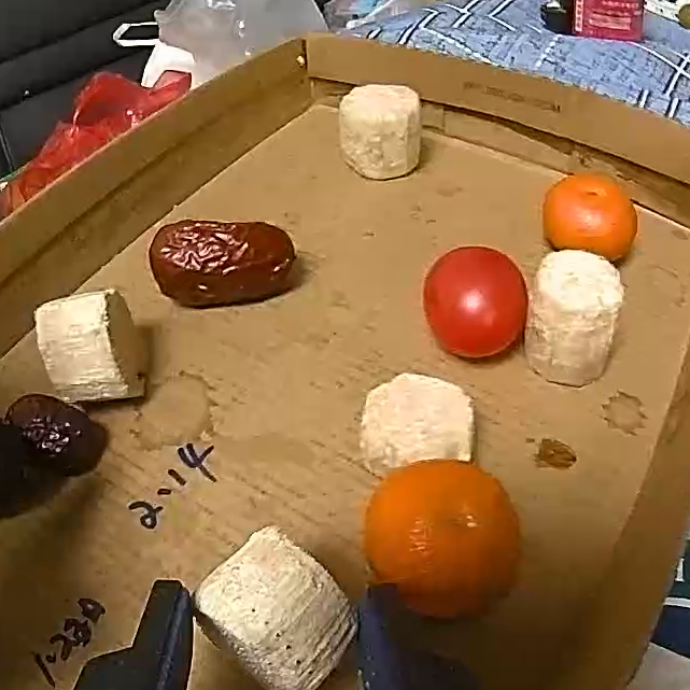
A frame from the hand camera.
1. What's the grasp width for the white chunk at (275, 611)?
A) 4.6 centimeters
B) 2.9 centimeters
B)
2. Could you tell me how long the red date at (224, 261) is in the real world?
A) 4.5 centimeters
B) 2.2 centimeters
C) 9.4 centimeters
A)
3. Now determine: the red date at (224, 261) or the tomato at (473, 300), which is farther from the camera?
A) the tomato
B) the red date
B)
